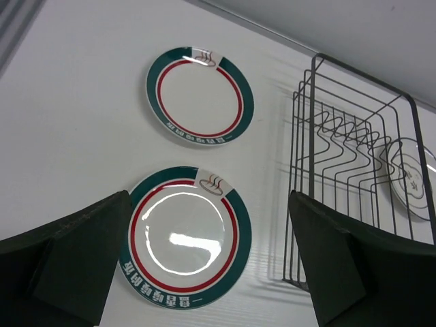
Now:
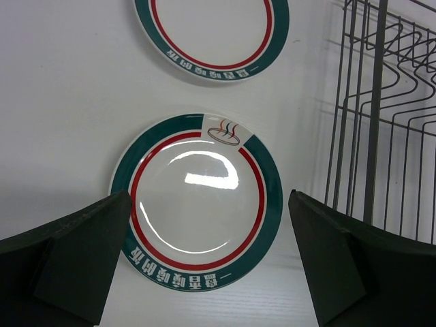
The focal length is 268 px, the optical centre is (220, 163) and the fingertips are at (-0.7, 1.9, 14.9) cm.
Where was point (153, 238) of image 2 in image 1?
[143, 258]
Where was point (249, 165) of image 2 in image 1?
[228, 212]
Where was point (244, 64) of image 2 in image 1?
[221, 134]
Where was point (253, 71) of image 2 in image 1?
[228, 139]
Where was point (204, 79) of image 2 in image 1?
[192, 143]
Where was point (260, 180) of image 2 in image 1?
[235, 224]
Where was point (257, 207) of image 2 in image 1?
[231, 246]
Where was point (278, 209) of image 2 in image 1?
[247, 248]
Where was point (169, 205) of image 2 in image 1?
[161, 236]
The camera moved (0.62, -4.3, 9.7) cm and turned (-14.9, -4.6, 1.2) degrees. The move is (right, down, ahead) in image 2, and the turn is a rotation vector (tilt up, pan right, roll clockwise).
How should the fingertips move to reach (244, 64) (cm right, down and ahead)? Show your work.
Same point in image 1: (221, 134)
Lens distortion: small
With the camera's turn undone = (221, 134) rotated by (14.9, 4.6, -1.2) degrees = (242, 59)
Disparity in y = 59 − 64 = -5 px, too small to triangulate
Estimated depth ≈ 34.2 cm
Right of the camera ≈ 3.1 cm
Down from the camera ≈ -12.8 cm
From the fingertips = (right, down, depth) − fingertips = (3.1, -12.8, 34.2) − (-0.7, 1.9, 14.9) = (3.8, -14.7, 19.3) cm
Between the fingers? no
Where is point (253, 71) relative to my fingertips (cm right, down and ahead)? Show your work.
Same point in image 1: (228, 139)
Lens distortion: small
With the camera's turn undone = (228, 139) rotated by (14.9, 4.6, -1.2) degrees = (250, 65)
Disparity in y = 65 − 71 = -6 px, too small to triangulate
Estimated depth ≈ 33.9 cm
Right of the camera ≈ 4.2 cm
Down from the camera ≈ -11.8 cm
From the fingertips = (right, down, depth) − fingertips = (4.2, -11.8, 33.9) − (-0.7, 1.9, 14.9) = (4.9, -13.7, 19.0) cm
Between the fingers? no
